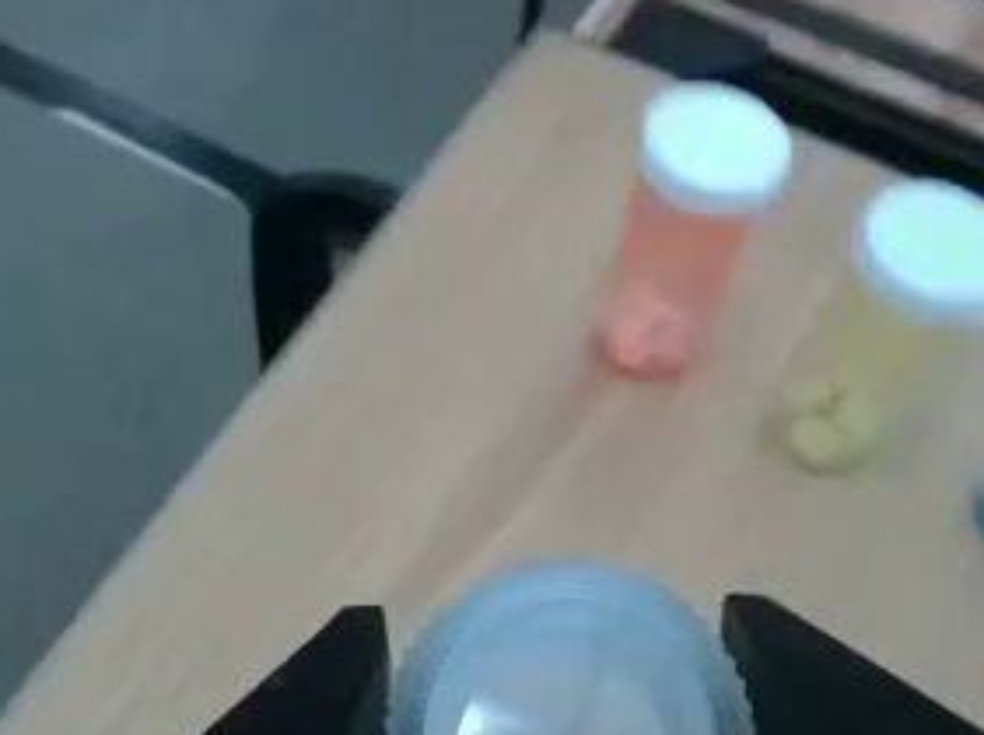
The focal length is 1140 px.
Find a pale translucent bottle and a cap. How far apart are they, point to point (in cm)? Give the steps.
Pale translucent bottle: pixel (929, 281), depth ≈ 18.2 cm
Cap: pixel (719, 141), depth ≈ 19.4 cm
Gap in the image plane ≈ 4.0 cm
Depth gap = 19.4 - 18.2 = 1.2 cm
Straight-line distance = √(gap in the image plane² + depth gap²) = √(4.0² + 1.2²) = 4.2 cm
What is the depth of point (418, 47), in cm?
154.1
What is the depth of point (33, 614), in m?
1.109
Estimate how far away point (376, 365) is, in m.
0.239
